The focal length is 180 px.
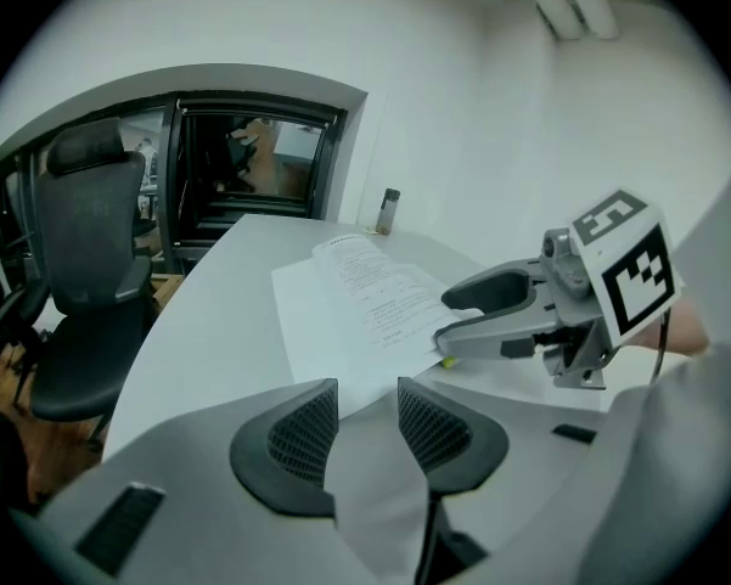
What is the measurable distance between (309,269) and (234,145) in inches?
72.06

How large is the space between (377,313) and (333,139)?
1069 mm

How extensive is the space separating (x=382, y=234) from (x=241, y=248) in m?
0.587

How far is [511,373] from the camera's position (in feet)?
0.660

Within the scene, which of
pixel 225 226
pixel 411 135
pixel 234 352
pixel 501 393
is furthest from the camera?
pixel 225 226

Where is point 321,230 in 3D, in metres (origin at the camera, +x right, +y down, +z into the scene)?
(-0.151, -0.215, 0.609)

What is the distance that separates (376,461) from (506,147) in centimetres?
115.3

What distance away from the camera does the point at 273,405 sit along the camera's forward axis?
0.071 m

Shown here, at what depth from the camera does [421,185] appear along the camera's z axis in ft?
2.883

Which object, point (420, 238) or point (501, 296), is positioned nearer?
point (501, 296)

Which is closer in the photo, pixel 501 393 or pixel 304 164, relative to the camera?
pixel 501 393

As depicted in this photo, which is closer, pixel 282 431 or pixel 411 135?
pixel 282 431

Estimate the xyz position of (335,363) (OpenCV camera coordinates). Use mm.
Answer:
(-29, 67, 166)

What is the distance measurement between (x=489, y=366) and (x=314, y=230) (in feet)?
1.970

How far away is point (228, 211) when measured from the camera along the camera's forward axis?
46.92 inches

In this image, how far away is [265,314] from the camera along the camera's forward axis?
0.663 feet

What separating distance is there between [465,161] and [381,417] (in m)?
1.192

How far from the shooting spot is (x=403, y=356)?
159 mm

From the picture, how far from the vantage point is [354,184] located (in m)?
0.754

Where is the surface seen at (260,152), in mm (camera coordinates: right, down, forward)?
(-900, -1204, 1231)

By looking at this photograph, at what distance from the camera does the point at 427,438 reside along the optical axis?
78mm

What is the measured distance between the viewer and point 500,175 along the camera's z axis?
2.161 ft

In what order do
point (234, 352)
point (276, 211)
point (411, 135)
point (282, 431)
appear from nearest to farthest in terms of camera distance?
point (282, 431), point (234, 352), point (411, 135), point (276, 211)
